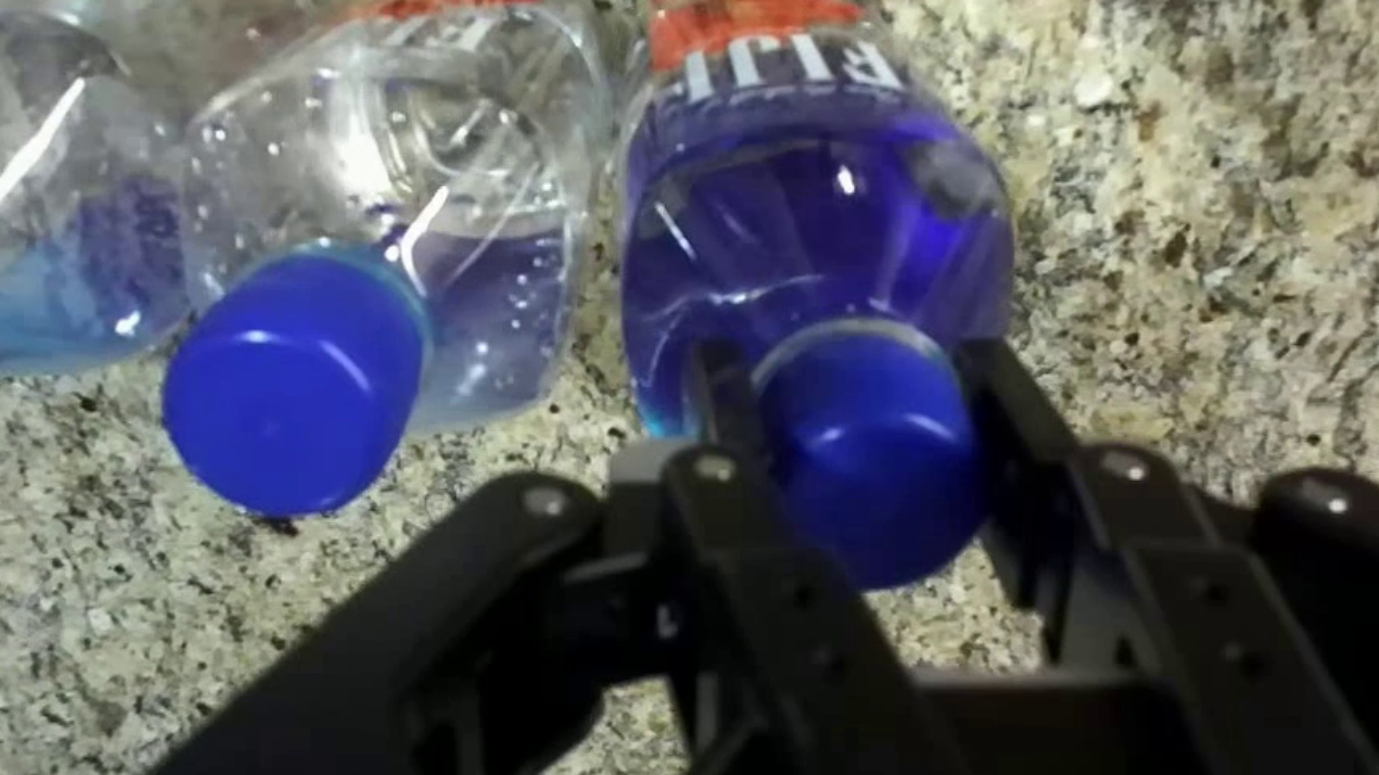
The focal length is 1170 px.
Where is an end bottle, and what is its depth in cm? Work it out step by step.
Position in the image: (818, 194)
Edge pixels: (620, 258), (1010, 302)
Span in the image = sqrt((1010 - 620)^2 + (302 - 258)^2) = 392 px
Actual span: about 6.3 cm
Depth = focal length * actual span / span in the image = 1170 * 6.3 / 392 = 18.8 cm
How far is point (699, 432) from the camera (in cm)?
14.6
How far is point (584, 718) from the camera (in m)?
0.12
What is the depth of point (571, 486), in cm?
12.6
